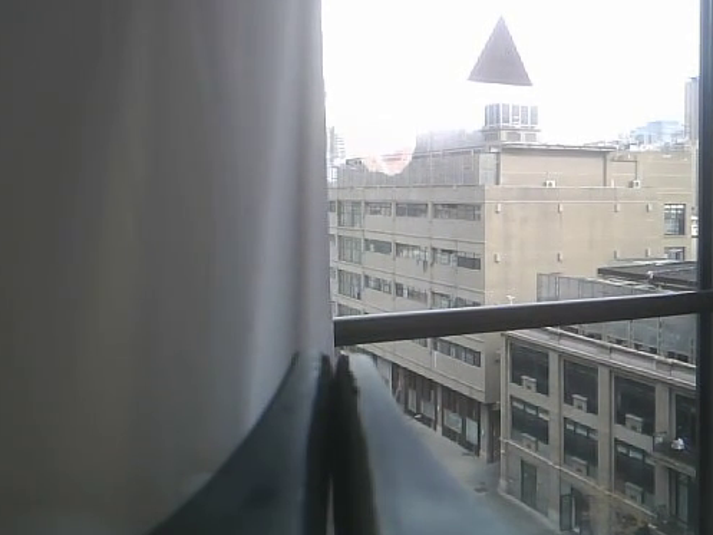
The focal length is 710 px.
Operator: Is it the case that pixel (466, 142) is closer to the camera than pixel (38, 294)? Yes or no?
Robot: No
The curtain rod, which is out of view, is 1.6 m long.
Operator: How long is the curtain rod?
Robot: The curtain rod is 1.6 m long.
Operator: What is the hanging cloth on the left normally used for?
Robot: It is normally used to cover a window, to block light or give privacy.
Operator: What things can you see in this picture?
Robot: I can see a curtain, a dark window bar, beige buildings with rows of windows, a dark pointed roof, a street below and the gripper's fingers.
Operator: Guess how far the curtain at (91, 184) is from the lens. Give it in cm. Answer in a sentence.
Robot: The camera sees the curtain at (91, 184) at a depth of 67.5 centimeters.
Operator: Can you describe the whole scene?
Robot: The camera looks out of a window onto a street with beige buildings several floors high, under a bright, washed-out sky. A pale cloth fills the left side, and a dark bar crosses the view on the right. The gripper's blurry grey fingers reach up from the bottom of the picture.
